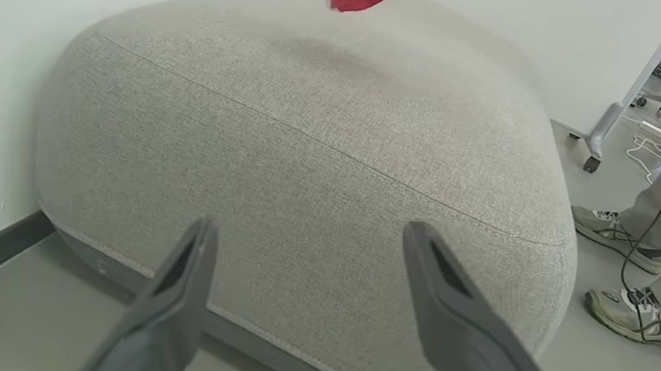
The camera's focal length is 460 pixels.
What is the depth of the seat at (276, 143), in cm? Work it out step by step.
Real size: about 53.8 cm
Endpoints: (79, 35), (569, 303)
Apparent size = sqrt((569 - 79)^2 + (303 - 35)^2) = 559 px
Distance = focal length * real size / apparent size = 460 * 53.8 / 559 = 44.3 cm
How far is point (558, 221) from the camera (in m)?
0.43
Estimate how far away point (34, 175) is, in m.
0.51
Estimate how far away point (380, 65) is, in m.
0.53
